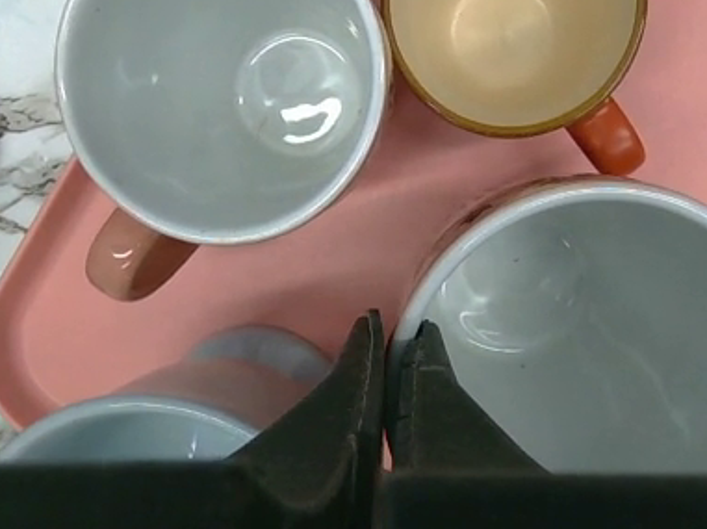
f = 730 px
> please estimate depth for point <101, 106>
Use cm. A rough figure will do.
16 cm.
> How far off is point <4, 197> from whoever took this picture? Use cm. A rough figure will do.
26 cm.
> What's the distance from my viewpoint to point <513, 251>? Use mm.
206 mm.
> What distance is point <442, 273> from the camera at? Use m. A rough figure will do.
0.13 m.
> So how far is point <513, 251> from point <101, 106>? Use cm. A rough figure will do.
11 cm.
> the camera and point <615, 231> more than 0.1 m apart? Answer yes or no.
Yes.
